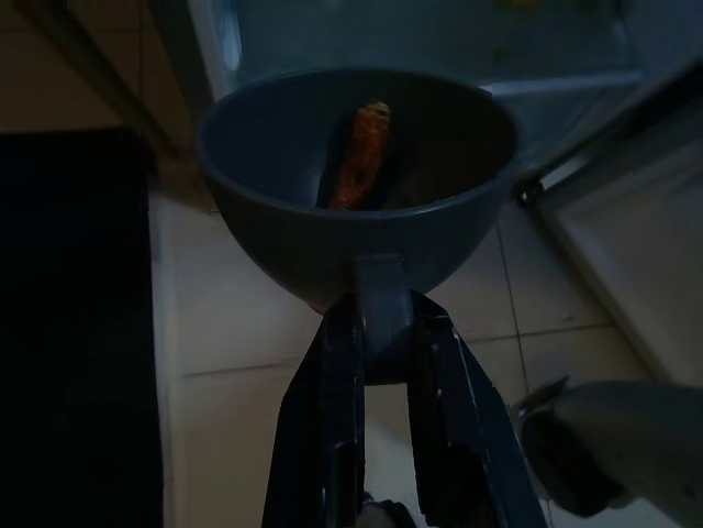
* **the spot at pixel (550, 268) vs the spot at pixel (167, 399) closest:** spot at pixel (167, 399)
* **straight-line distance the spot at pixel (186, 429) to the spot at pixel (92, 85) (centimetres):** 47.1
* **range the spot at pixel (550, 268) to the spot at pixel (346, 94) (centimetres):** 68.3
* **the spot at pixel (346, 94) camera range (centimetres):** 19.4
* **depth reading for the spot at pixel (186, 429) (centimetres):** 63.6
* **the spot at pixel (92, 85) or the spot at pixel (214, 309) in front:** spot at pixel (92, 85)
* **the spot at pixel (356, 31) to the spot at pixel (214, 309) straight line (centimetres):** 43.2
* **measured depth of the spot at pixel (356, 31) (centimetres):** 49.1
